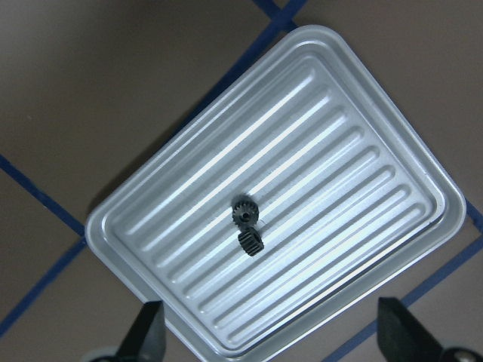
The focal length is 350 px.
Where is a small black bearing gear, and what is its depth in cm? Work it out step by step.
Position in the image: (250, 240)
Opposite edges: (243, 231), (258, 252)
Size in the image = √((258 - 243)² + (252 - 231)²) = 26 px
Actual size ≈ 2.0 cm
Depth = focal length · actual size / size in the image = 350 · 2.0 / 26 = 26.9 cm
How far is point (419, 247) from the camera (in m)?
0.28
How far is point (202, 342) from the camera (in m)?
0.32
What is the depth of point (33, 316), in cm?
33.6
